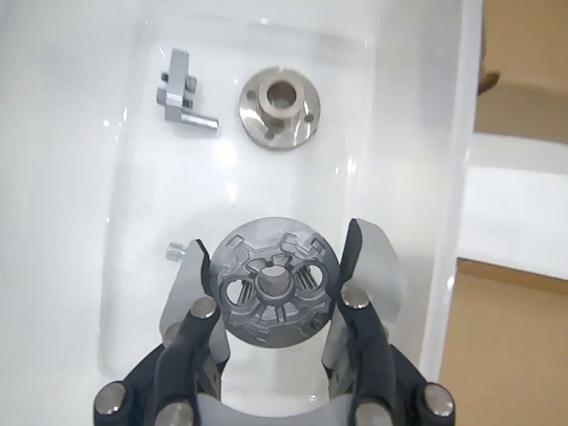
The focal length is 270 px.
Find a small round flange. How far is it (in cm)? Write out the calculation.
Pixel: (279, 103)
Endpoints: (239, 108), (320, 108)
Size in pixels = 320 - 239 = 81 px
Physical size ≈ 5.7 cm
Distance = focal length · physical size / size in pixels = 270 · 5.7 / 81 = 19.0 cm
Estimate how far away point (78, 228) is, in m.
0.183
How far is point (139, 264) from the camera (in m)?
0.188
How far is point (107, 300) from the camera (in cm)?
18.7
